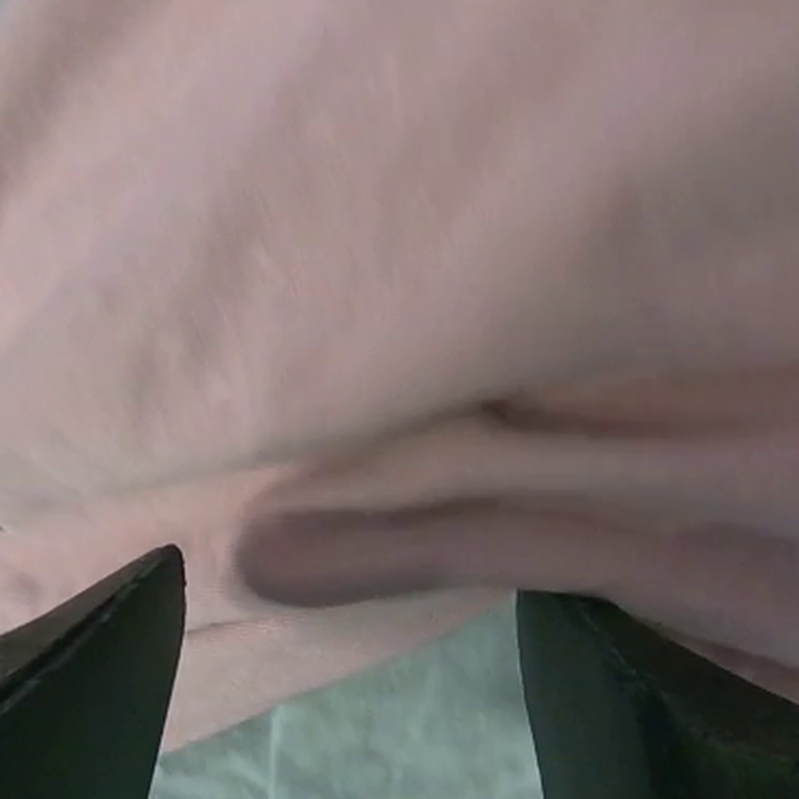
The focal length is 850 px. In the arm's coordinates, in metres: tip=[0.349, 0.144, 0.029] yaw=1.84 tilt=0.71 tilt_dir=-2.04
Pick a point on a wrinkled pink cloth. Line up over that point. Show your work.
Wrinkled pink cloth: at (615, 275)
Spot straight below the gripper: (348, 568)
Offset right in the picture ≈ 0.040 m
Offset up in the picture ≈ 0.055 m
Picture right, in the arm's axes = (cos(yaw), sin(yaw)) = (cos(1.84), sin(1.84)) = (-0.266, 0.964)
Picture up, in the arm's axes = (-sin(yaw), cos(yaw)) = (-0.964, -0.266)
Move = offset right * picture right + offset up * picture up = 0.040 * (-0.266, 0.964) + 0.055 * (-0.964, -0.266) = (-0.064, 0.024) m
New position = tip + move = (0.349, 0.144) + (-0.064, 0.024) = (0.285, 0.168) m
Distance to move = sqrt((-0.064)^2 + 0.024^2) = 0.068 m
Lined up before the move (within 0.02 m)? 0.068 >= 0.02, so no
